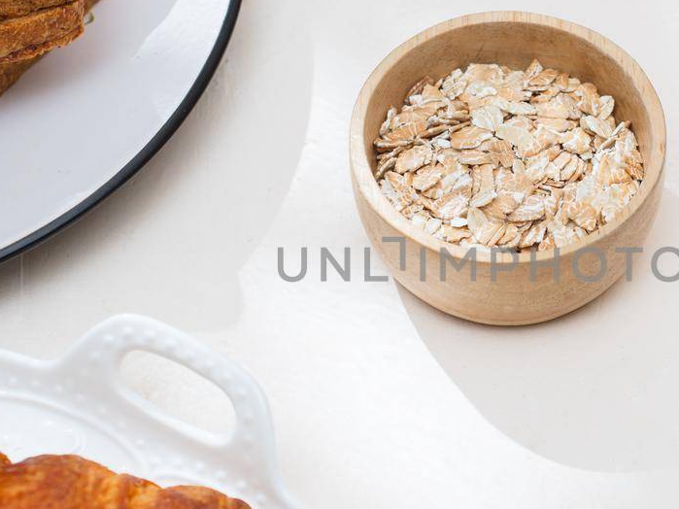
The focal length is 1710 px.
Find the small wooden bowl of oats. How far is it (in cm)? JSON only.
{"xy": [508, 166], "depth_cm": 46.0}
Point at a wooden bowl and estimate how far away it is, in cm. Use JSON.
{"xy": [496, 266], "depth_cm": 42.8}
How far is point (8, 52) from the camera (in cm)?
47.3
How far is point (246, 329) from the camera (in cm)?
47.1
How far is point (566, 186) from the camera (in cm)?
45.6
